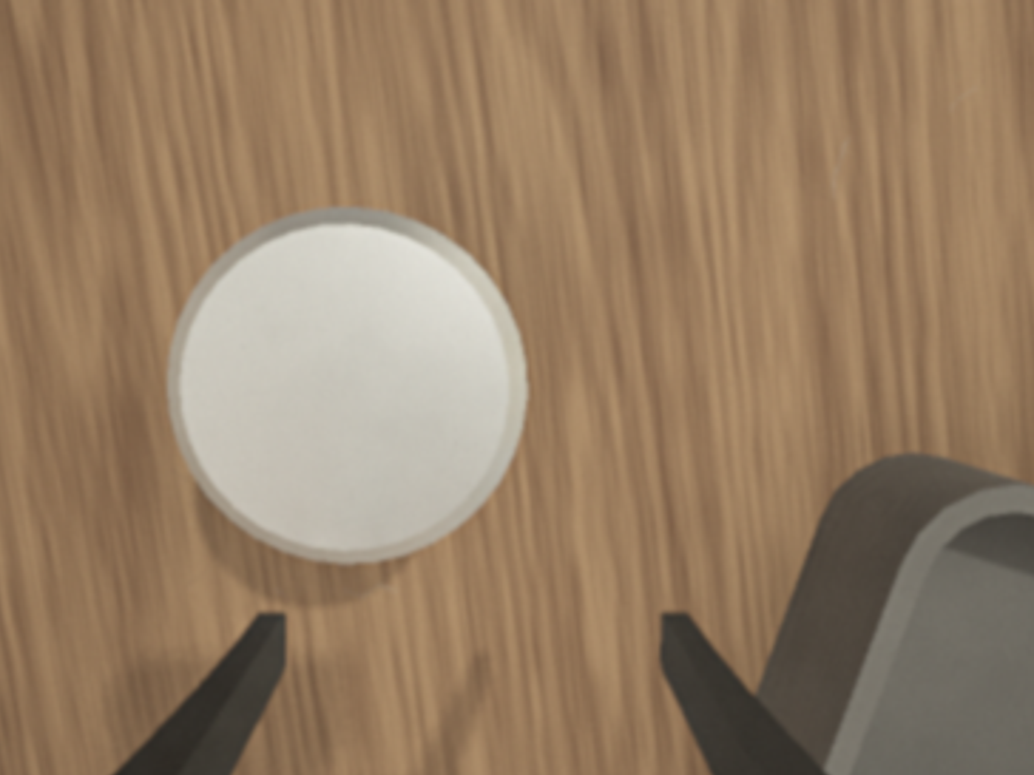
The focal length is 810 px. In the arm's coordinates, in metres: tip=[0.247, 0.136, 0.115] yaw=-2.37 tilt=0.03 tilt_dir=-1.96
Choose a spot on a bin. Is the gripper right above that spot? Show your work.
Bin: pixel (1004, 691)
Going straight down, the gripper lands at: (465, 473)
Gap right in the image ≈ 0.189 m
Gap up in the image ≈ -0.078 m
Image right, in the arm's axes = (cos(yaw), sin(yaw)) = (cos(-2.37), sin(-2.37)) = (-0.717, -0.697)
Image up, in the arm's axes = (-sin(yaw), cos(yaw)) = (0.697, -0.717)
Move = gap right × image right + gap up × image up = 0.189 × (-0.717, -0.697) + (-0.078) × (0.697, -0.717) = (-0.190, -0.076) m
Target = tip + move = (0.247, 0.136) + (-0.190, -0.076) = (0.057, 0.060) m
Length of the move = √((-0.190)² + (-0.076)²) = 0.205 m
Lined up (within 0.02 m)? 0.205 ≥ 0.02, so no
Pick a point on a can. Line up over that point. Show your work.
Can: pixel (347, 384)
Going straight down, the gripper lands at: (465, 473)
Gap right in the image ≈ -0.024 m
Gap up in the image ≈ 0.041 m
Image right, in the arm's axes = (cos(yaw), sin(yaw)) = (cos(-2.37), sin(-2.37)) = (-0.717, -0.697)
Image up, in the arm's axes = (-sin(yaw), cos(yaw)) = (0.697, -0.717)
Move = gap right × image right + gap up × image up = -0.024 × (-0.717, -0.697) + 0.041 × (0.697, -0.717) = (0.046, -0.013) m
Target = tip + move = (0.247, 0.136) + (0.046, -0.013) = (0.293, 0.123) m
Length of the move = √(0.046² + (-0.013)²) = 0.048 m
Lined up already (within 0.02 m)? 0.048 ≥ 0.02, so no
